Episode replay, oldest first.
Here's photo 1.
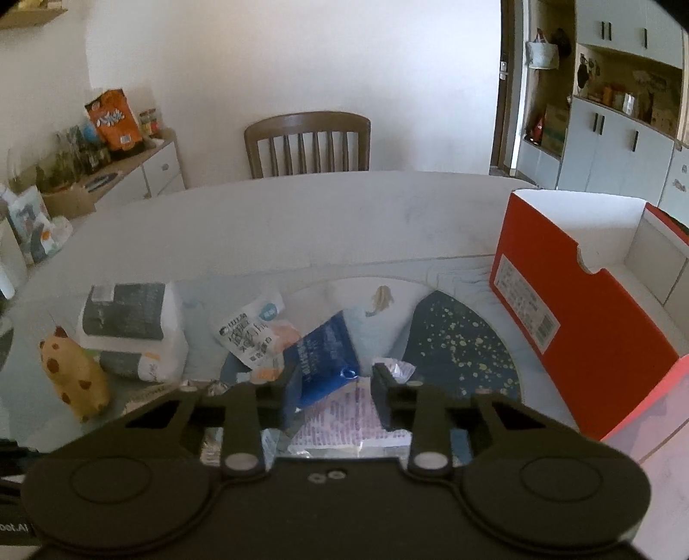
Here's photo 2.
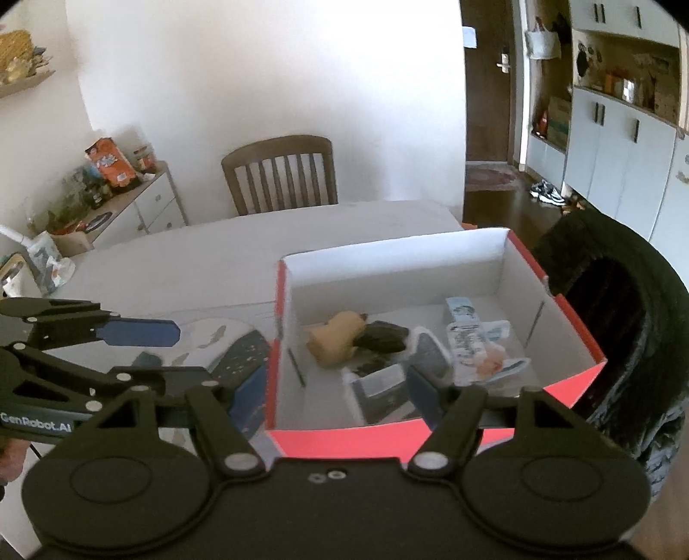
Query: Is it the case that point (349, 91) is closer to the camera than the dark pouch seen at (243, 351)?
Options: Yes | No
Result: No
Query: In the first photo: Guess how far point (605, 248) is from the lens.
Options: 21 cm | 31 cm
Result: 31 cm
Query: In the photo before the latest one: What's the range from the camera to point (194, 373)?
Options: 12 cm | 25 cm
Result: 25 cm
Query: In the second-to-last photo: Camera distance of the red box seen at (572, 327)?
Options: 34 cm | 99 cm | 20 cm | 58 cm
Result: 20 cm
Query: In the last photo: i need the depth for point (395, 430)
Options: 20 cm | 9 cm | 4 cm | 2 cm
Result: 20 cm
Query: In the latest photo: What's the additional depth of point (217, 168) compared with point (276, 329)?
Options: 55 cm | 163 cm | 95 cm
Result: 95 cm
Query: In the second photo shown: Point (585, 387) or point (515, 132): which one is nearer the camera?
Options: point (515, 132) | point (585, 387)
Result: point (585, 387)
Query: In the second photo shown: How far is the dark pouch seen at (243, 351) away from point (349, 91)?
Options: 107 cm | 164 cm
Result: 107 cm
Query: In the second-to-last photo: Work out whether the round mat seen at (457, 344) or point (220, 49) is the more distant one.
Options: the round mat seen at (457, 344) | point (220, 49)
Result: point (220, 49)
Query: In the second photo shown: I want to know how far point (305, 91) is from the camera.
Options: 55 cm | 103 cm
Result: 103 cm
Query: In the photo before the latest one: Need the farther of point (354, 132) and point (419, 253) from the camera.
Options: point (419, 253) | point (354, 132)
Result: point (354, 132)
